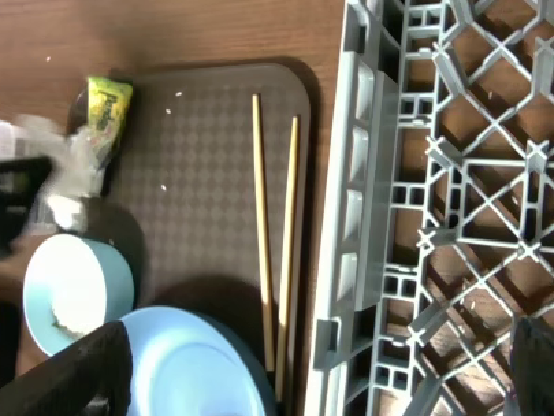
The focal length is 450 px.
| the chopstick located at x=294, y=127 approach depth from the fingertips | 11 inches |
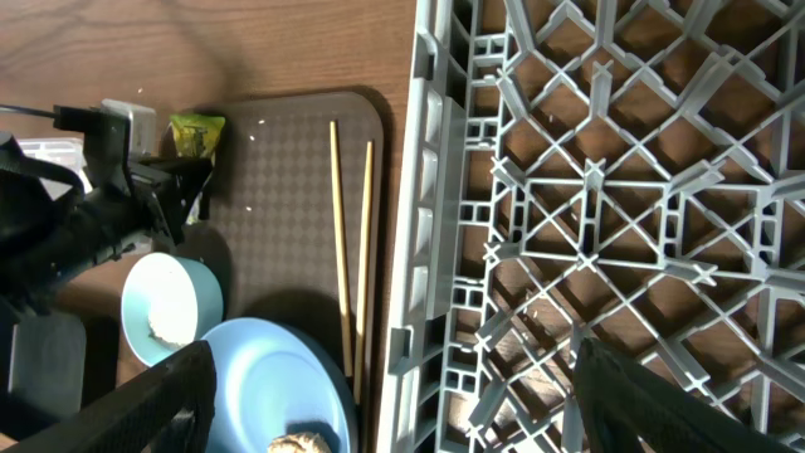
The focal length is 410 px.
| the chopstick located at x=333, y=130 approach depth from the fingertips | 13 inches |
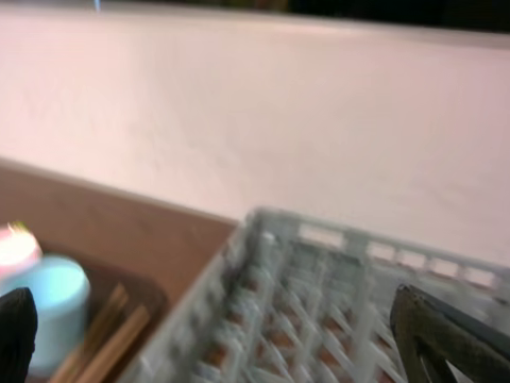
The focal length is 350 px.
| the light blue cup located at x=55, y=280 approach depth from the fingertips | 8 inches |
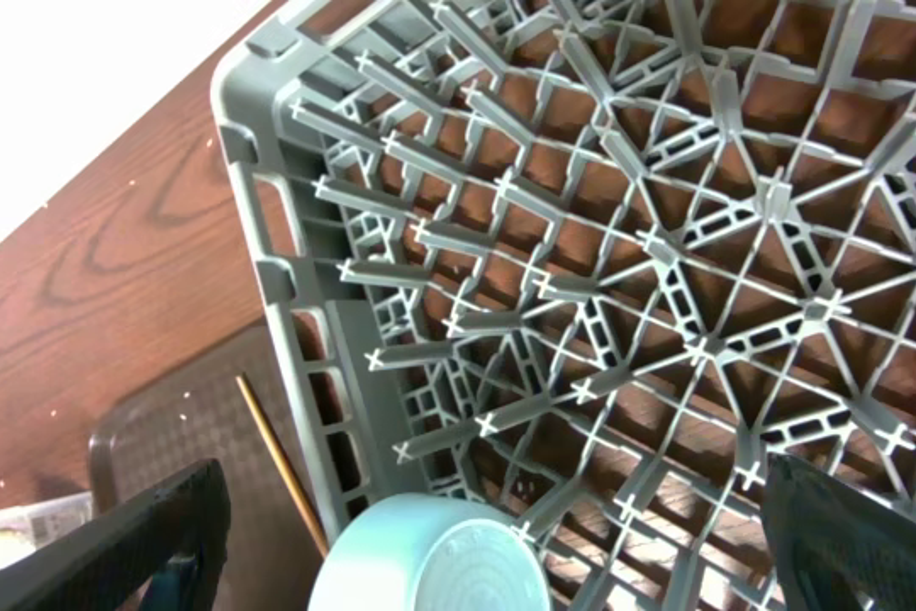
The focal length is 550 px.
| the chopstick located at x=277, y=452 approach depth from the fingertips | 11 inches |
